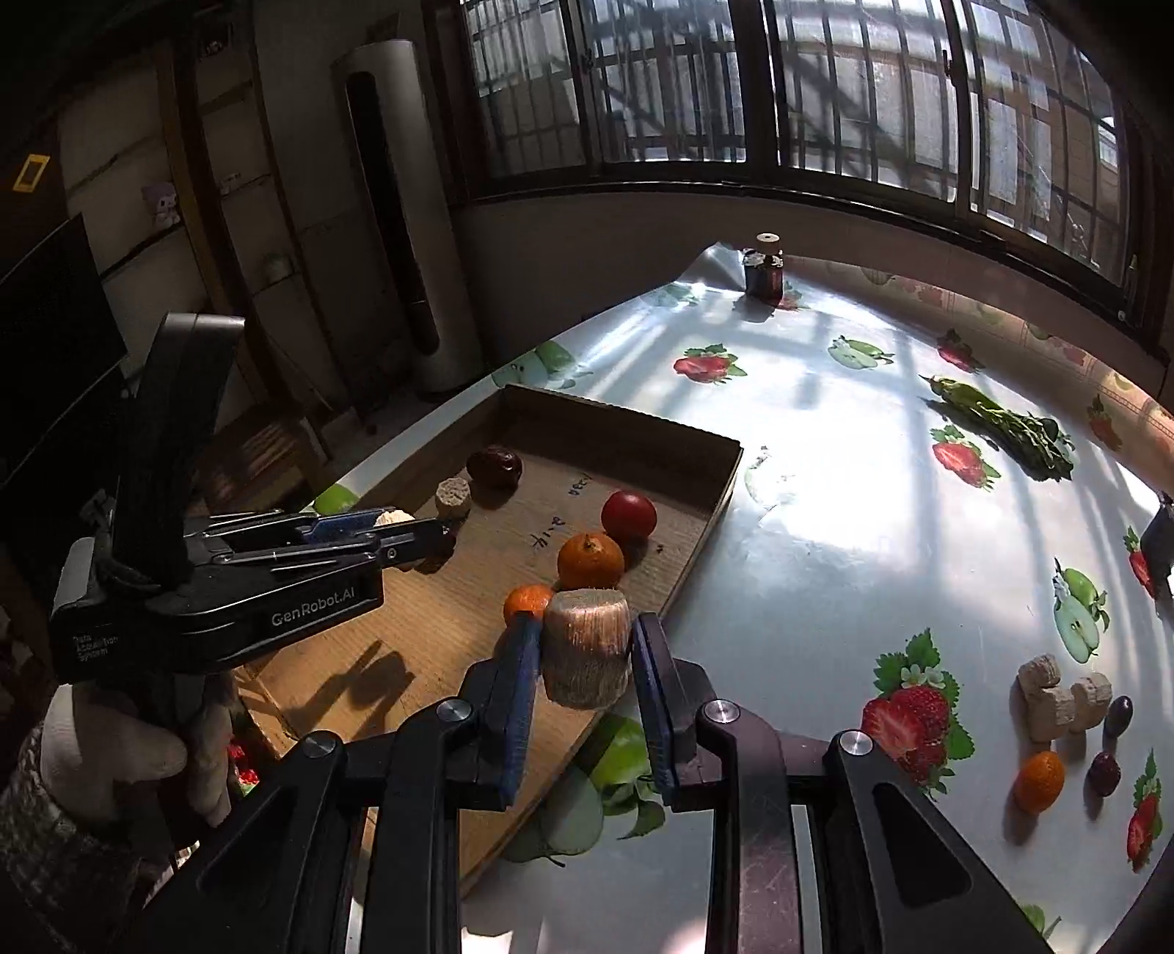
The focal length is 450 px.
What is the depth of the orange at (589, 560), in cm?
23.5
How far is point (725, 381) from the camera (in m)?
0.397
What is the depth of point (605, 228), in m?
1.340
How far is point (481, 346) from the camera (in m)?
2.154
